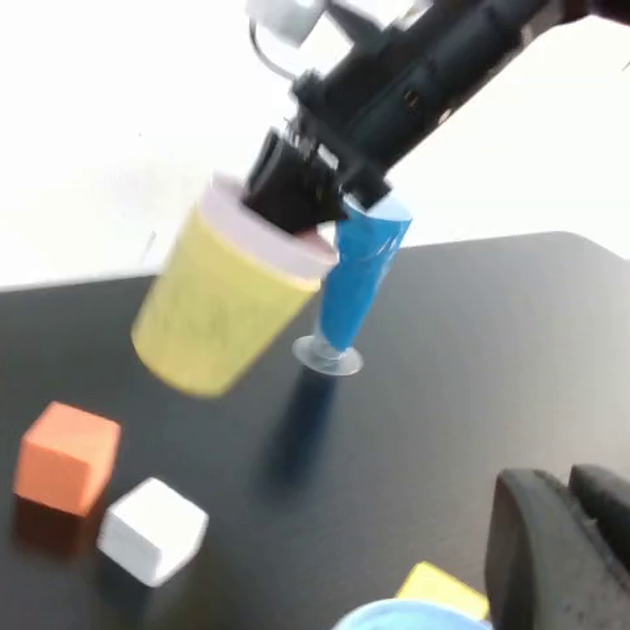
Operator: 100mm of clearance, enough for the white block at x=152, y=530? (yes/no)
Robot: yes
